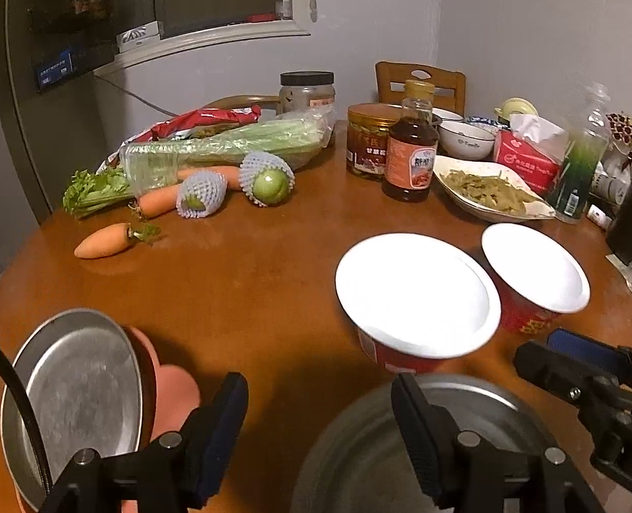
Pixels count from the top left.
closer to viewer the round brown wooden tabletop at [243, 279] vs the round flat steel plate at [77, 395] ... The round flat steel plate.
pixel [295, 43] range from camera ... 1.10 m.
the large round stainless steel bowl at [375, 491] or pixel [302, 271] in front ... The large round stainless steel bowl at [375, 491].
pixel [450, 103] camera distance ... 1.15 m.
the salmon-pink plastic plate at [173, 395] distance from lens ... 0.13 m.
